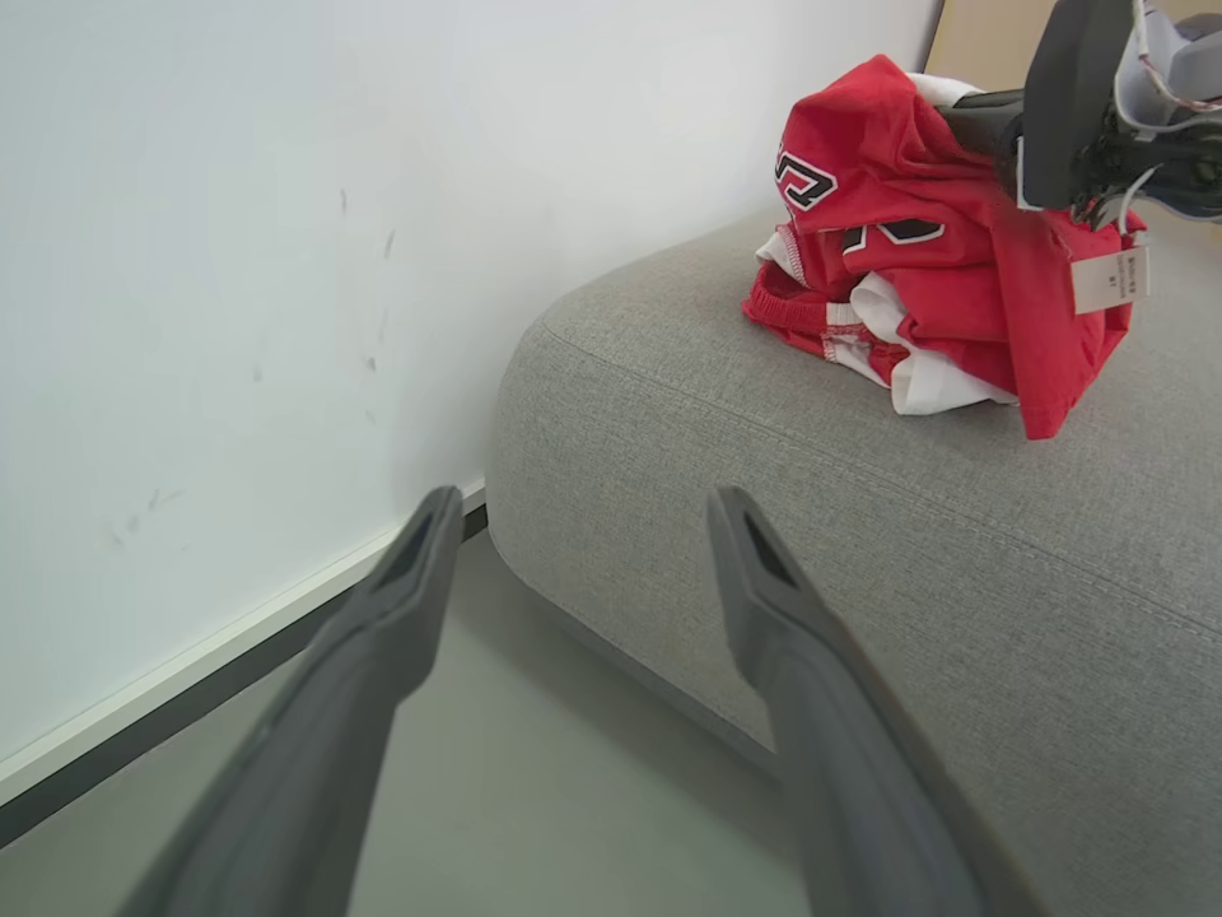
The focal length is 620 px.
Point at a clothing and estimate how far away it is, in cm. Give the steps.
Location: (912, 256)
Edges: (776, 157), (1106, 362)
Span in the image = √((1106 − 776)² + (362 − 157)²) = 388 px
Physical span ≈ 20.4 cm
Distance = focal length × physical span ÷ span in the image = 620 × 20.4 ÷ 388 = 32.6 cm
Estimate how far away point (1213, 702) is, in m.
0.265
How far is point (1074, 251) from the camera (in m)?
0.289
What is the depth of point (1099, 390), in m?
0.361
